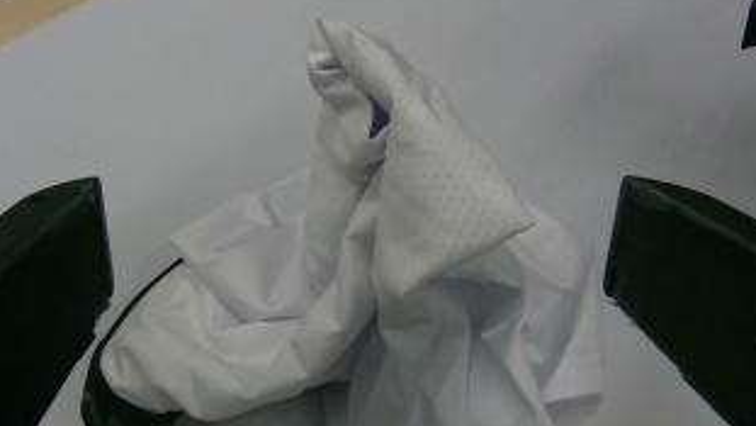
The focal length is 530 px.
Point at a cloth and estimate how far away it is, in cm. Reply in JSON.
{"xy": [382, 276], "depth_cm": 13.1}
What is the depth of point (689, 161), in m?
0.289
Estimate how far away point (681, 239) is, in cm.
7.7
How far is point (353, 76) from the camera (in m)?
0.145
